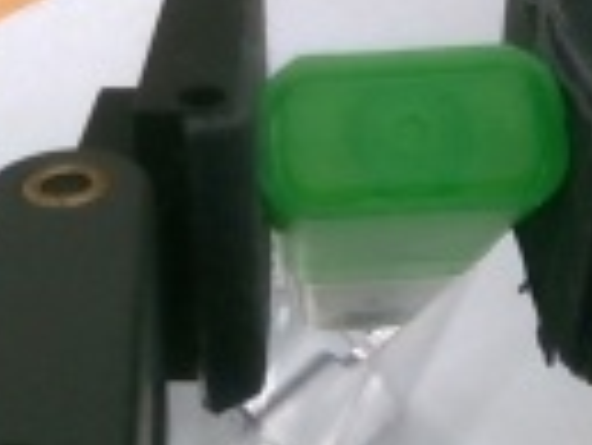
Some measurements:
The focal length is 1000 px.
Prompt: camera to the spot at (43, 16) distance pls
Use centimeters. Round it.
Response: about 39 centimetres

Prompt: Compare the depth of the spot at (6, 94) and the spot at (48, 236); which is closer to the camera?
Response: the spot at (48, 236)

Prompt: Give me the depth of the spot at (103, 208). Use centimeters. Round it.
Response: about 7 centimetres

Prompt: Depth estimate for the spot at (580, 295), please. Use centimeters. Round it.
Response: about 9 centimetres

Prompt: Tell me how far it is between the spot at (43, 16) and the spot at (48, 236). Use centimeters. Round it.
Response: about 34 centimetres

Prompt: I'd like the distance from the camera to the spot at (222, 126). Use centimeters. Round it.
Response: about 8 centimetres

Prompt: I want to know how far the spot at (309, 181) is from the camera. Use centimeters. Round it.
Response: about 9 centimetres

